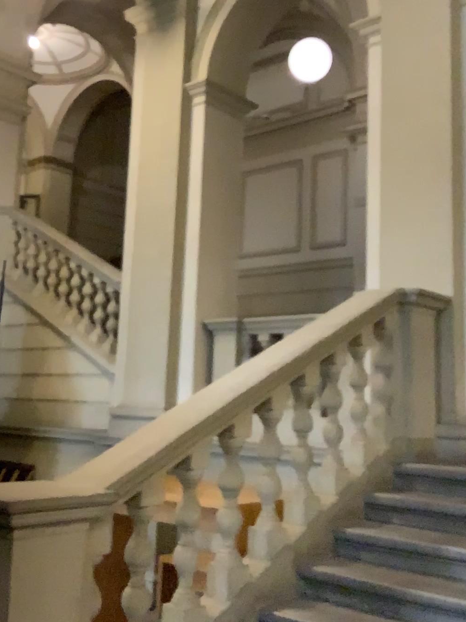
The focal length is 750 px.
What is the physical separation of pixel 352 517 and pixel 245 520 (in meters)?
0.56

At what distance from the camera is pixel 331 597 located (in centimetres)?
344

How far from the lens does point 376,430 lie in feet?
14.5

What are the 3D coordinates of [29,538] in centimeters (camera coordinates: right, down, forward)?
(-66, 74, 248)

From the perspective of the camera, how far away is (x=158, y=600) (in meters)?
3.04

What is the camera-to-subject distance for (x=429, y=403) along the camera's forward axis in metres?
4.62

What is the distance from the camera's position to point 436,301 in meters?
4.72

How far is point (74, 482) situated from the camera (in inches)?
102

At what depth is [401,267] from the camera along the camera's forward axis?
4.98 metres

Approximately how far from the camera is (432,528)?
374cm

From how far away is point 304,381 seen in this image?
13.0 ft

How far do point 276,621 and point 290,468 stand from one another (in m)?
0.75

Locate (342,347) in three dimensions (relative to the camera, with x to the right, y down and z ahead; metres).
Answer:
(0.61, 0.20, 4.21)

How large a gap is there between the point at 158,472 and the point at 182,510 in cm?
26

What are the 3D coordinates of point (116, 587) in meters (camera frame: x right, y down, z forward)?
(-0.44, 1.04, 2.88)
